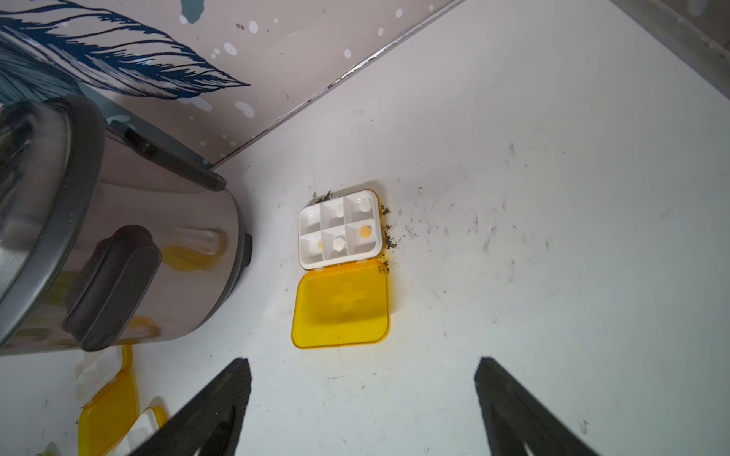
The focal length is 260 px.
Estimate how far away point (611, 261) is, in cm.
18.9
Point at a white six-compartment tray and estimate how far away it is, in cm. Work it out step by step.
Pixel: (340, 233)
Endpoints: (332, 198), (345, 262)
Size in the image = √((345 − 332)² + (262 − 198)²) = 65 px
Actual size ≈ 6.6 cm
Distance = focal length × actual size ÷ size in the image = 260 × 6.6 ÷ 65 = 26.4 cm
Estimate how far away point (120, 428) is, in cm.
32.5
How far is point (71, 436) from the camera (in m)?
0.358
